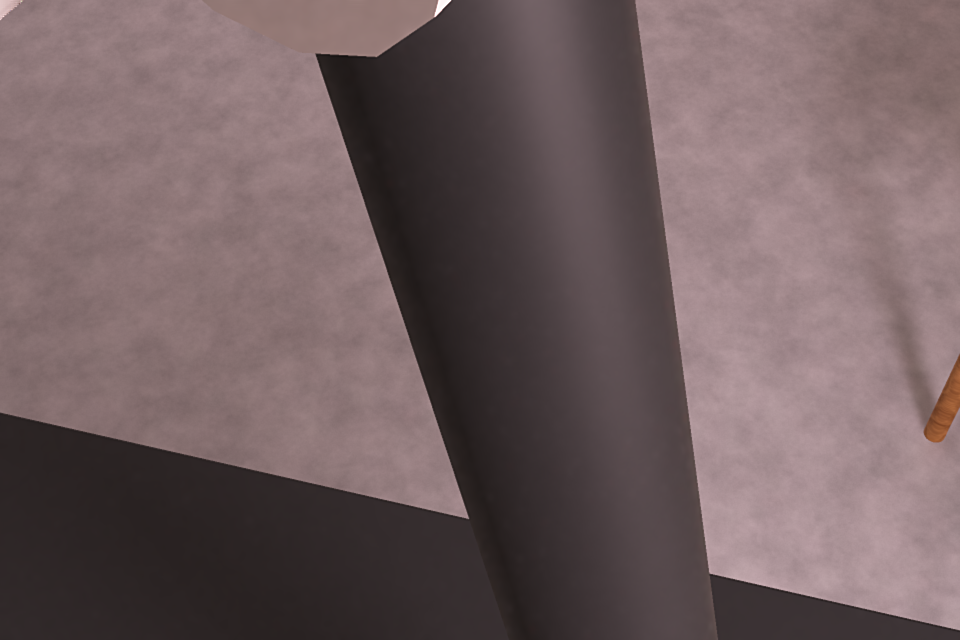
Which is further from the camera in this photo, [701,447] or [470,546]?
[701,447]

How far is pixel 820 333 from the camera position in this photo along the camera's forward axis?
202.5 cm

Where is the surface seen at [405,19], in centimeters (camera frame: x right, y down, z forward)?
(-1.1, -4.3, 21.2)

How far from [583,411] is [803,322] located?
5.835ft

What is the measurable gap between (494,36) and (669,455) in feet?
0.44

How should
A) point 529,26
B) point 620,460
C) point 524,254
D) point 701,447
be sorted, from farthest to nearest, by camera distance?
point 701,447 → point 620,460 → point 524,254 → point 529,26

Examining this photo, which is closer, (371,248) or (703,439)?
(703,439)

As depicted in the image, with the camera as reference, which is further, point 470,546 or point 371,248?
point 371,248

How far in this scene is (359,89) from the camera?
25.3 centimetres

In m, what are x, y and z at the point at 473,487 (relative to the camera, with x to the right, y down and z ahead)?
(-0.002, 0.039, 0.344)

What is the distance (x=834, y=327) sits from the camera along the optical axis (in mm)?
2031

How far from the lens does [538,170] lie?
261 millimetres

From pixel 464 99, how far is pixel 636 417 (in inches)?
3.92

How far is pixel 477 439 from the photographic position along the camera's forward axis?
0.32m

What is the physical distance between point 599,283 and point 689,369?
1.73 meters

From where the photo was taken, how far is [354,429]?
76.15 inches

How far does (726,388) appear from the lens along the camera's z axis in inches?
77.64

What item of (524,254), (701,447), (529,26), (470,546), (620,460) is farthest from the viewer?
(701,447)

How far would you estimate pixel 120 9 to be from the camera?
240.5 centimetres

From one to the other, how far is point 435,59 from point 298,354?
5.845ft

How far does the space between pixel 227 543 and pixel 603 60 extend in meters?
0.61

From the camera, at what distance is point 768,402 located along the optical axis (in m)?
1.96

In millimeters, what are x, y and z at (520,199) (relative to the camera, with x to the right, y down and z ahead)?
(7, -22, 264)
